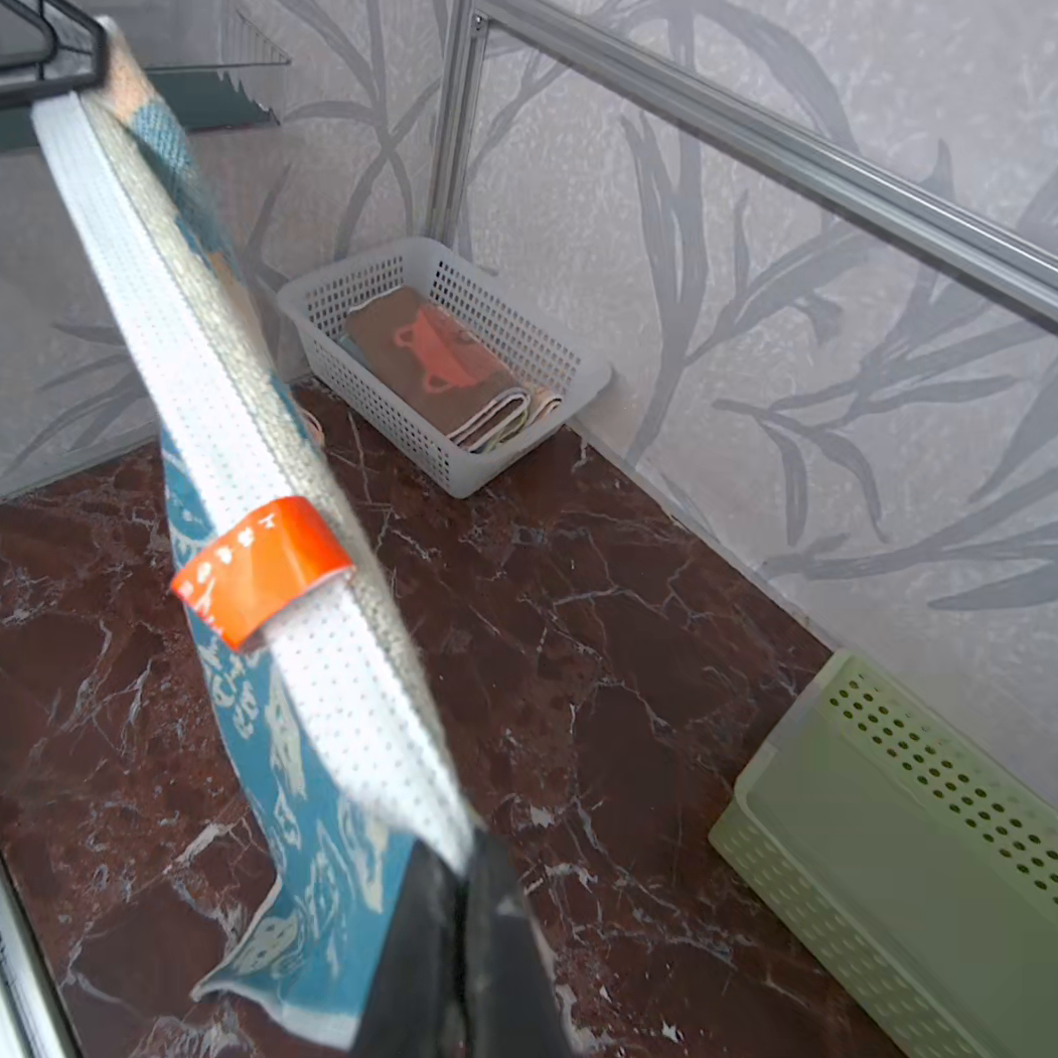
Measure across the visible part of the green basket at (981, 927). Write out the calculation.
Actual span ~ 22.3 cm
Edge pixels: (874, 1017), (1056, 811)
Apparent span = sqrt((1056 - 874)**2 + (1017 - 811)**2) = 275 px
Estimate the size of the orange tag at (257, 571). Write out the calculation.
Actual span ~ 2.5 cm
Edge pixels: (196, 614), (326, 524)
Apparent span = sqrt((326 - 196)**2 + (614 - 524)**2) = 158 px
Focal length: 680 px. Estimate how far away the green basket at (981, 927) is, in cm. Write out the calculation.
Distance from the camera = focal length * actual span / apparent span = 680 * 22.3 / 275 = 55.1 cm
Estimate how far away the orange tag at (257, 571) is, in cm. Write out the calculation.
Distance from the camera = focal length * actual span / apparent span = 680 * 2.5 / 158 = 10.8 cm
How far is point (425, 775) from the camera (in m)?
0.094
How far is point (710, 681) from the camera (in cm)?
68.1
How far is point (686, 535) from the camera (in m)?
0.803
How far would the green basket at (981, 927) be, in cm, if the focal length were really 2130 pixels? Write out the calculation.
Distance from the camera = focal length * actual span / apparent span = 2130 * 22.3 / 275 = 172.7 cm
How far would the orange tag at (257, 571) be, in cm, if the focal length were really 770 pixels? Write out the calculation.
Distance from the camera = focal length * actual span / apparent span = 770 * 2.5 / 158 = 12.2 cm
